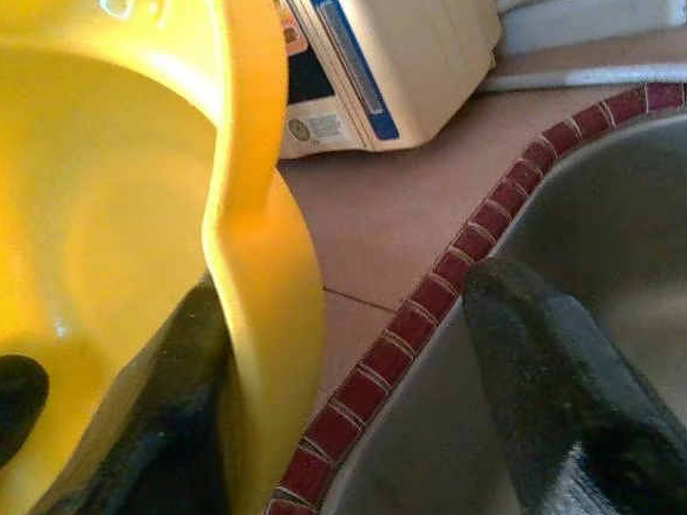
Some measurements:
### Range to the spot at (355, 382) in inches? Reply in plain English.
Its depth is about 8.2 inches.

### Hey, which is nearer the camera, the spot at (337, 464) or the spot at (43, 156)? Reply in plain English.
Closer: the spot at (43, 156)

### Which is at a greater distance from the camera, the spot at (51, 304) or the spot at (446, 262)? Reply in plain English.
Probably the spot at (446, 262).

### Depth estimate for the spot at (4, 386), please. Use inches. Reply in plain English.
About 4.7 inches.

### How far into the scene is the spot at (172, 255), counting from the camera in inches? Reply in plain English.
Approximately 5.0 inches.

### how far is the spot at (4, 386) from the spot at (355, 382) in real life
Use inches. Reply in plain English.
I'd say 5.2 inches.

